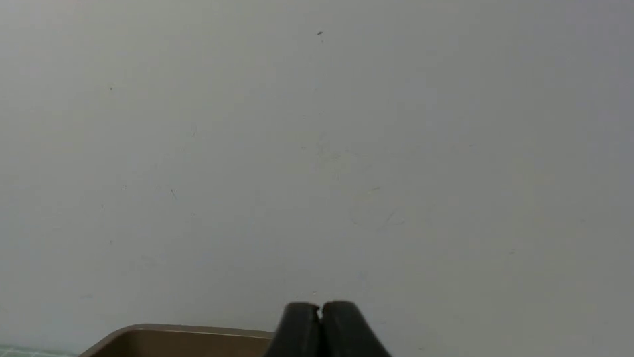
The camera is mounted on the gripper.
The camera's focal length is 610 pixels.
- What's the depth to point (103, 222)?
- 75.6 centimeters
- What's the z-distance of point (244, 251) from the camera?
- 70.7 centimeters
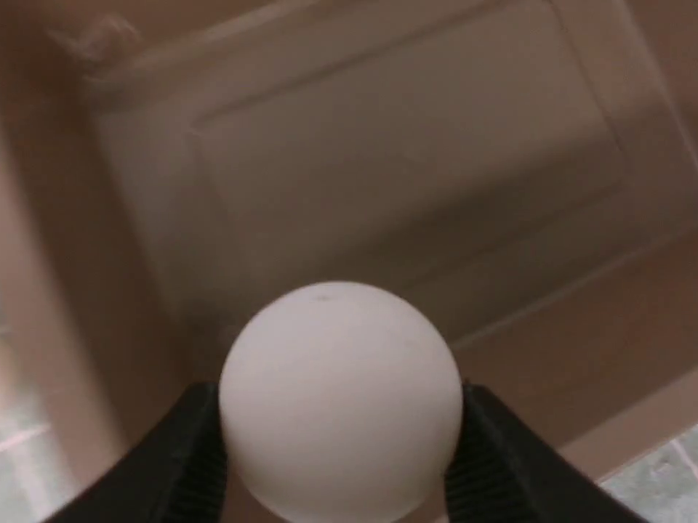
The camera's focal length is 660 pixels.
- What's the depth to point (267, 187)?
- 26.1 centimeters
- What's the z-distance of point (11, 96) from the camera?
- 17.9 centimeters
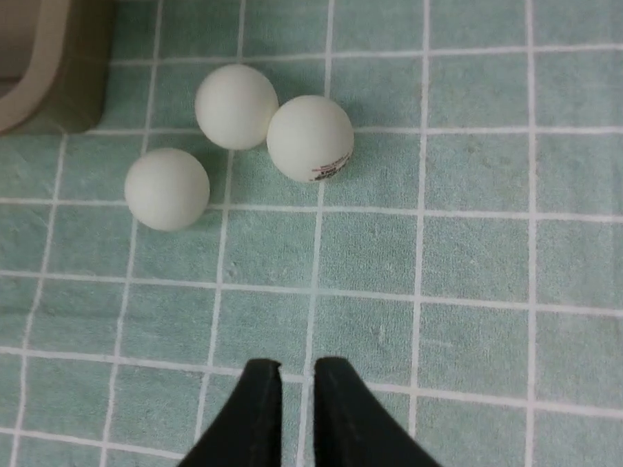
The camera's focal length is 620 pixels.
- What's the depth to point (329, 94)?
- 32.6 centimeters
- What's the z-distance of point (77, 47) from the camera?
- 30.0 centimeters
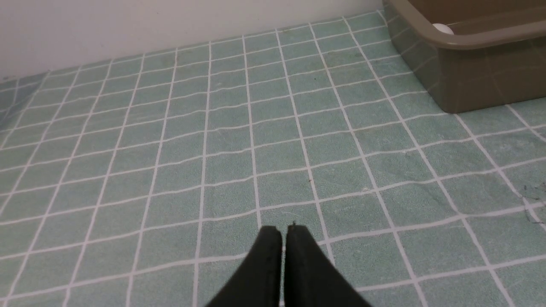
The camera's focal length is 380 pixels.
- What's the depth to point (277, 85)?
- 43.9 centimeters
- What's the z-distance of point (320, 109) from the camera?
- 39.2 centimeters
